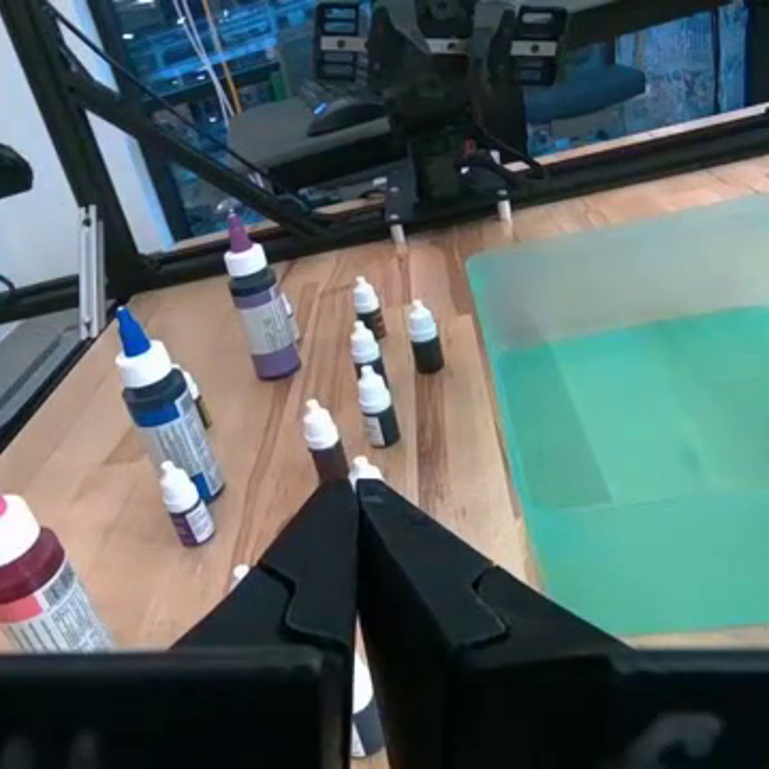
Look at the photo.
Can you tell me the distance from the gripper's fingers to the blue-tipped bottle at (157, 394)? Answer in a sentence.

The blue-tipped bottle at (157, 394) sits 26.8cm from the gripper's fingertips.

